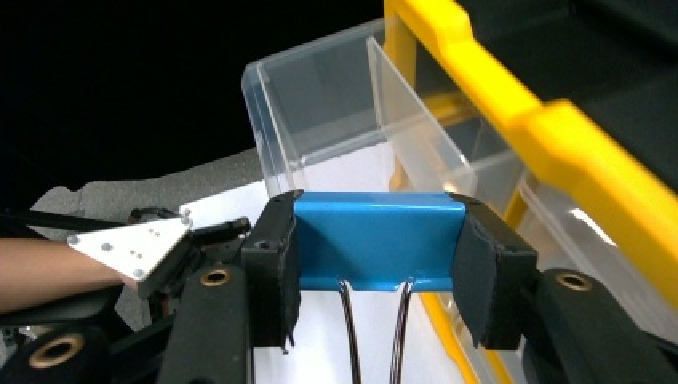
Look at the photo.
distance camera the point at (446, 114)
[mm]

Roughly 263 millimetres.

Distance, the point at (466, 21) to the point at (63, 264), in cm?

Roughly 47.1 centimetres in a straight line.

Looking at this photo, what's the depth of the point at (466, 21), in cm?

Its depth is about 15.5 centimetres.

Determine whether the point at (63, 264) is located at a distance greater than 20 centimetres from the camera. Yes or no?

Yes.

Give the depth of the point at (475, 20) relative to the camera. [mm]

Approximately 156 millimetres.

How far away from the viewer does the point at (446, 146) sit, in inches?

Estimated at 5.8 inches.

